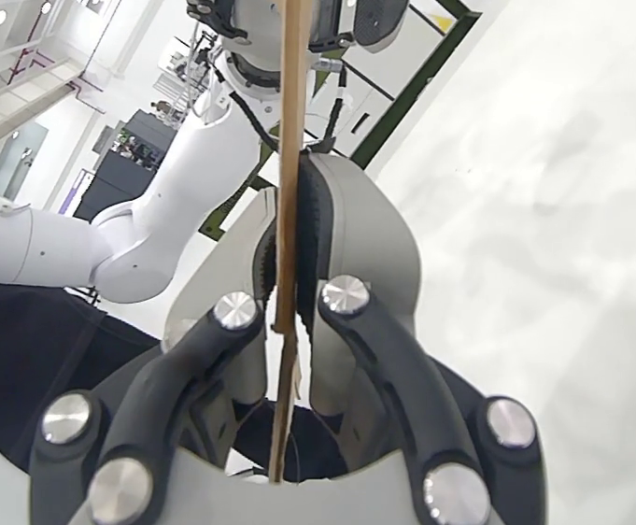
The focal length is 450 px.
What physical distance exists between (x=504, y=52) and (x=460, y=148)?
0.455 ft

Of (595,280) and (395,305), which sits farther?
(595,280)

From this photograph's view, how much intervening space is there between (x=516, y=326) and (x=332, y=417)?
0.334 metres

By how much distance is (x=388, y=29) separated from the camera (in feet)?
0.747

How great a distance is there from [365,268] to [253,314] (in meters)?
0.026

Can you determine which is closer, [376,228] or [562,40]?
[376,228]

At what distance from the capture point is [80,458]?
0.225 feet

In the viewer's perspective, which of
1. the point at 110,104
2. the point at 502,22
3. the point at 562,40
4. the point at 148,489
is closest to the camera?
the point at 148,489

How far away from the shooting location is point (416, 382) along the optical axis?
0.075 m

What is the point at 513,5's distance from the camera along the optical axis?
0.556 meters

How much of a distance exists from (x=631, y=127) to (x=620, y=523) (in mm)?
282

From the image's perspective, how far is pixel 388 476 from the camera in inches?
2.59

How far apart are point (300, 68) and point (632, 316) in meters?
0.309

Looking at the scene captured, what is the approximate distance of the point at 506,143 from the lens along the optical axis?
47.6 centimetres

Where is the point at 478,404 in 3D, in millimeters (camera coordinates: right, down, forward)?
(26, 23, 78)

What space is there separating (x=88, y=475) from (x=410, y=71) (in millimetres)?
1302

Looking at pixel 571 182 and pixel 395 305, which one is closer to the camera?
pixel 395 305

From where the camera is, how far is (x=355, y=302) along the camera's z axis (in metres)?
0.087

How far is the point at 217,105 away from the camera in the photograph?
0.408 metres

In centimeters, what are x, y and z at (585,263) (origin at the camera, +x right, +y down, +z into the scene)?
(20.5, 0.1, 35.2)

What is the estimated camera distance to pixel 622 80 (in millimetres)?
371

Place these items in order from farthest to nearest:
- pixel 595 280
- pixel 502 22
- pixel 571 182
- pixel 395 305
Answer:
pixel 502 22 → pixel 571 182 → pixel 595 280 → pixel 395 305

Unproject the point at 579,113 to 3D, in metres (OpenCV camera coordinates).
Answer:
(0.245, -0.139, 0.403)
